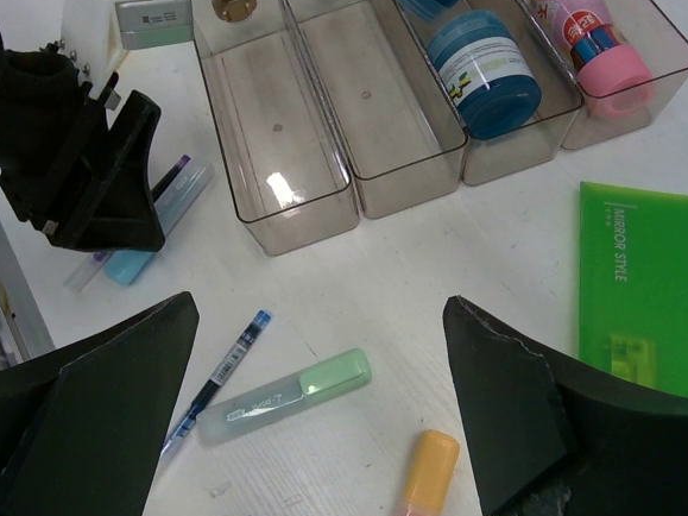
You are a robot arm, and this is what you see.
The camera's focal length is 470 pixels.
> What's the z-distance of point (x=25, y=192) from the camera in mm?
256 millimetres
> How far is the blue pen at (x=220, y=373) from me, looking through this camera in mm?
316 millimetres
> whats closer to the camera the orange highlighter at (x=422, y=480) or point (x=657, y=41)
the orange highlighter at (x=422, y=480)
> Tell me how far into the scene the green highlighter at (x=285, y=395) sits, measured from the camera. Use mm.
298 millimetres
> How far away does point (x=385, y=175) sit from the point where this was shot in mm?
296 millimetres
> I'd like the distance from the camera to point (x=333, y=501). Use mm.
284 millimetres
> How much distance separates the camera from point (x=235, y=491) in mm?
293 millimetres
> How far is it from point (x=385, y=175) over to point (x=126, y=247) in mm?
178 millimetres
